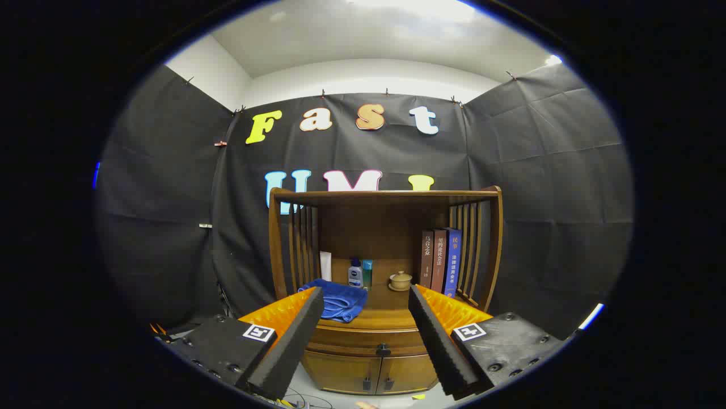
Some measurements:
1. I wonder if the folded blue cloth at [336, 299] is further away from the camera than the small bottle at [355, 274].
No
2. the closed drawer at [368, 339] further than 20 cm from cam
Yes
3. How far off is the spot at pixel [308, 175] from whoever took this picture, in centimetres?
113.3 cm from the camera.
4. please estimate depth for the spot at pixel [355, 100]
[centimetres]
The spot at pixel [355, 100] sits about 124.4 cm away.
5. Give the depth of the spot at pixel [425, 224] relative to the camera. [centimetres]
It's roughly 71.9 cm from the lens.
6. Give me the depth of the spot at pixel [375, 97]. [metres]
Maybe 1.252 m.
